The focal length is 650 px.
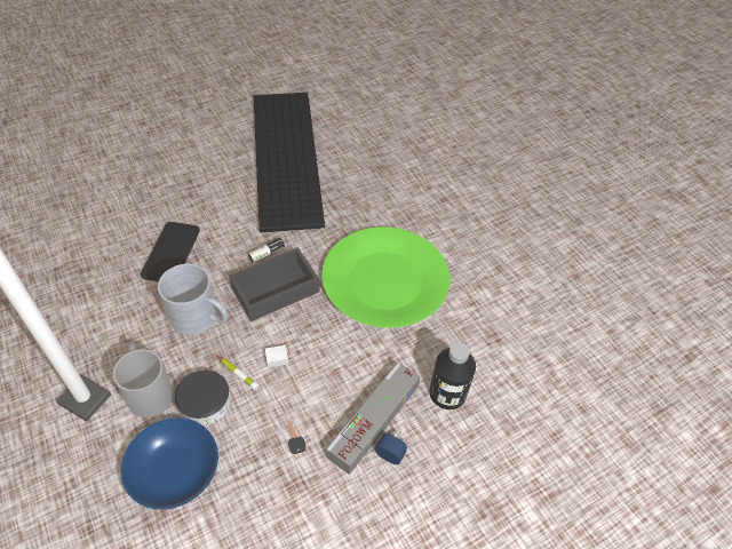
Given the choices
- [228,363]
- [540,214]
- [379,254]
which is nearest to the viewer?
[228,363]

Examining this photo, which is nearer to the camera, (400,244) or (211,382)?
(211,382)

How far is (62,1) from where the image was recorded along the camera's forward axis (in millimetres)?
1790

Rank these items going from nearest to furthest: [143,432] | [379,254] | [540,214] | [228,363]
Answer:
[143,432] < [228,363] < [379,254] < [540,214]

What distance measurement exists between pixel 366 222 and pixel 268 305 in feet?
0.953

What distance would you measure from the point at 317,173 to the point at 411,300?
373 millimetres

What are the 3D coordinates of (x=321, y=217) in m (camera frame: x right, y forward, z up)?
(-0.088, 1.297, 0.113)

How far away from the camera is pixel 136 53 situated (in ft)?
5.416

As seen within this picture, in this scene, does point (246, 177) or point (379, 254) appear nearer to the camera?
point (379, 254)

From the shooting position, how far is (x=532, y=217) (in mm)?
1338

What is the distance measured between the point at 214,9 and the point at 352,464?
1.369 metres

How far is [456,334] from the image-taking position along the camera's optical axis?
1.152 meters

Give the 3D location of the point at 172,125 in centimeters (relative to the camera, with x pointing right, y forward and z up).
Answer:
(-44.3, 148.0, 34.1)

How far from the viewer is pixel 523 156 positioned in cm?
145.7

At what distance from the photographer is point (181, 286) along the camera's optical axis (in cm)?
114.9

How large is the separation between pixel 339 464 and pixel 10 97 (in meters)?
1.189

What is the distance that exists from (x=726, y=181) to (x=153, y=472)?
130.7 cm

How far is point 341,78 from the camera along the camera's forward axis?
5.300ft

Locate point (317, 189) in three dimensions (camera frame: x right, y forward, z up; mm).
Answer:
(-101, 1347, 177)

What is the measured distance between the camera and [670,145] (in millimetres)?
1498

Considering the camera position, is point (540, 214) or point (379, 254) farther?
point (540, 214)

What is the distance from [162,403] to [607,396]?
0.729 metres

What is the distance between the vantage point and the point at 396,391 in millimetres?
1037
